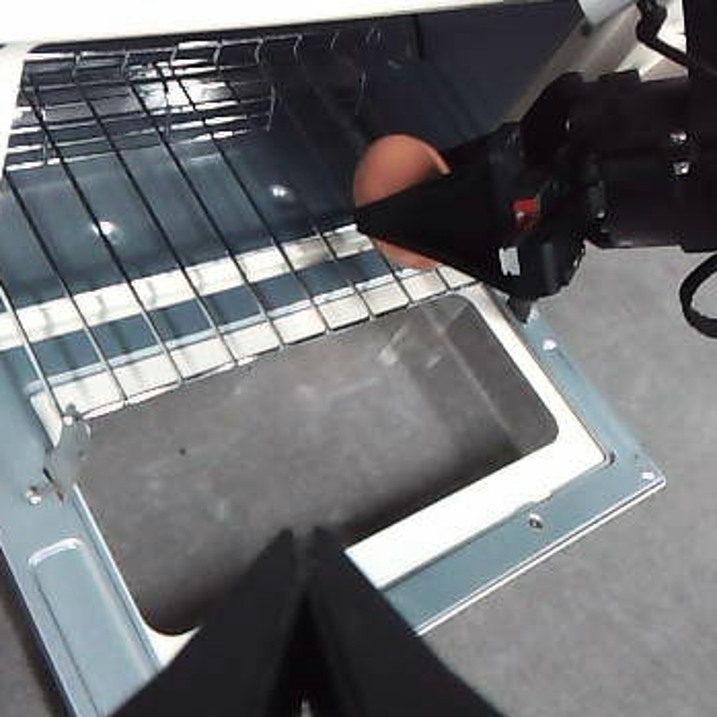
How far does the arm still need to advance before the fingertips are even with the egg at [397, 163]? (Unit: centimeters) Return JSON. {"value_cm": 29.8}
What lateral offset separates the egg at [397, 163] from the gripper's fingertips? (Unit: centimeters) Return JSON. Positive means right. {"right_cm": 3.9}
